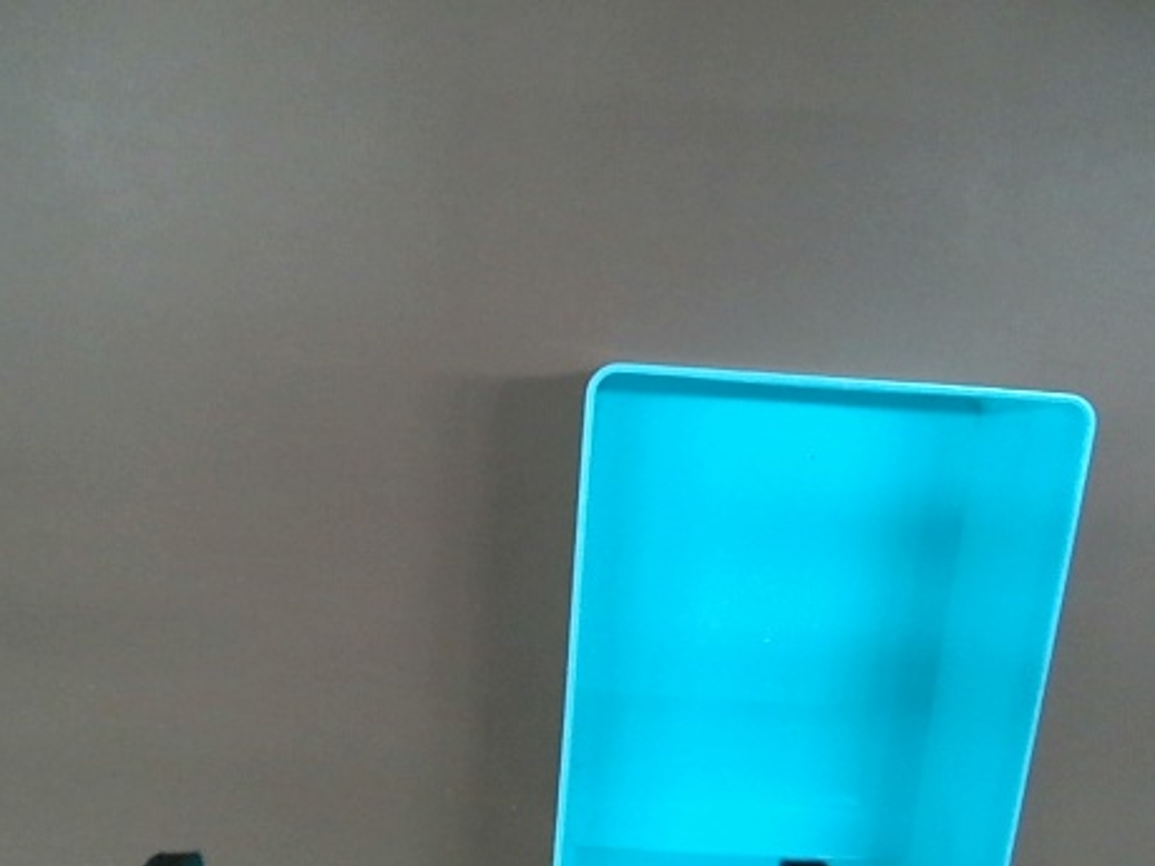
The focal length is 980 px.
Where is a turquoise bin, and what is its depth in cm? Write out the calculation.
Position in the image: (824, 560)
Opposite edges: (570, 661), (1042, 694)
Span in the image = sqrt((1042 - 570)^2 + (694 - 661)^2) = 473 px
True span ≈ 25.6 cm
Depth = focal length * true span / span in the image = 980 * 25.6 / 473 = 53.0 cm
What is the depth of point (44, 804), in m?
0.602
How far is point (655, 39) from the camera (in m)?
0.508
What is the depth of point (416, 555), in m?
0.569
